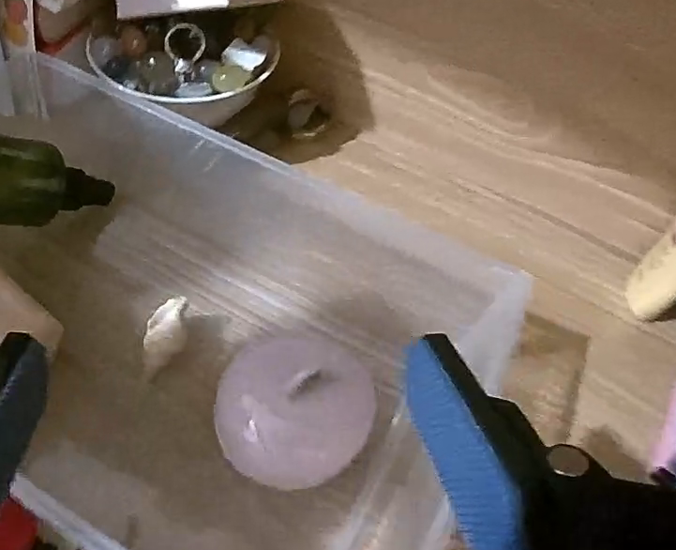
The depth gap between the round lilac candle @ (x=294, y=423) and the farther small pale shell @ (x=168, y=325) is 4 centimetres.
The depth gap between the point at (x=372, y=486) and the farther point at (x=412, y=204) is 10 centimetres.
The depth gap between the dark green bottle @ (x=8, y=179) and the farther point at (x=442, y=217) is 13 centimetres.
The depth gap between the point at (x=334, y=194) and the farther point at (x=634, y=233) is 11 centimetres.
